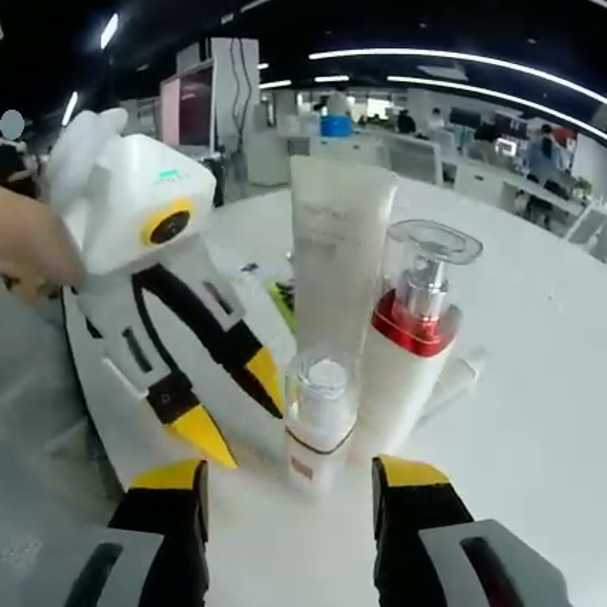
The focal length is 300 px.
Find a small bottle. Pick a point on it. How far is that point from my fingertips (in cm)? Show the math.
Where the fingertips would meet: at (314, 453), depth: about 12.8 cm
Small bottle: at (321, 384), depth: about 11.9 cm
Ahead = object depth - fingertip depth = 11.9 - 12.8 = -0.9 cm
Right of the fingertips: about 0.1 cm
Down from the fingertips: about -3.4 cm
Total distance = sqrt(ahead^2 + right^2 + down^2) = sqrt((-0.9)^2 + 0.1^2 + (-3.4)^2) = 3.5 cm
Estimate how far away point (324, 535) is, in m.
0.164
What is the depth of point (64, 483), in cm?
18.2
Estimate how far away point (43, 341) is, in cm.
30.7
